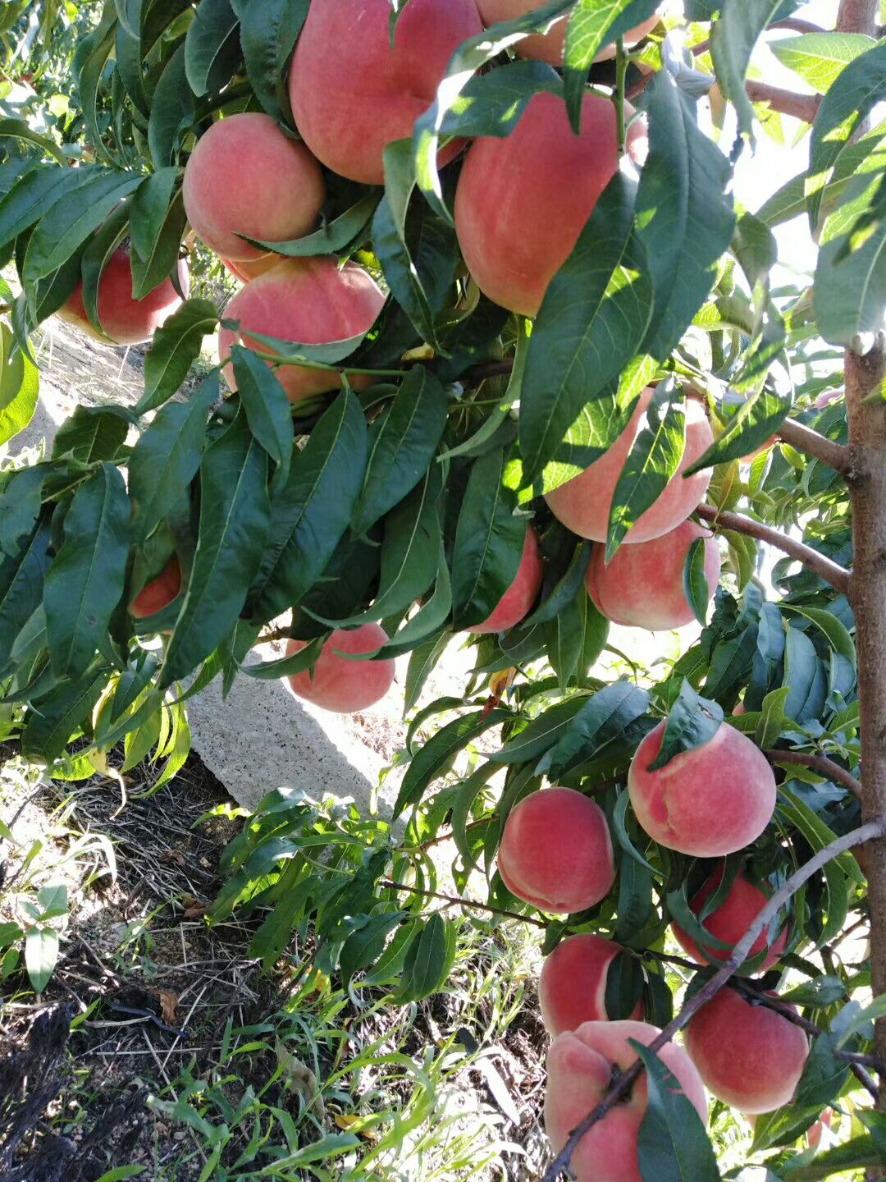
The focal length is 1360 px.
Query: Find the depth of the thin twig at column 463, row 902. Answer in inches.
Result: 33.8 inches.
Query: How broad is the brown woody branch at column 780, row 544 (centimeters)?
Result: 0.8 centimeters.
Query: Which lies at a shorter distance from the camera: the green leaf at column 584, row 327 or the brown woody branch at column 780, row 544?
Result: The green leaf.
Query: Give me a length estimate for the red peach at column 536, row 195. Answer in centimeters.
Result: 7.9 centimeters.
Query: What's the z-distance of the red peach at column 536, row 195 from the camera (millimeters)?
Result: 475 millimeters.
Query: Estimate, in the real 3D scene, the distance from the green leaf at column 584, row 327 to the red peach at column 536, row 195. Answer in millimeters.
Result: 72 millimeters.
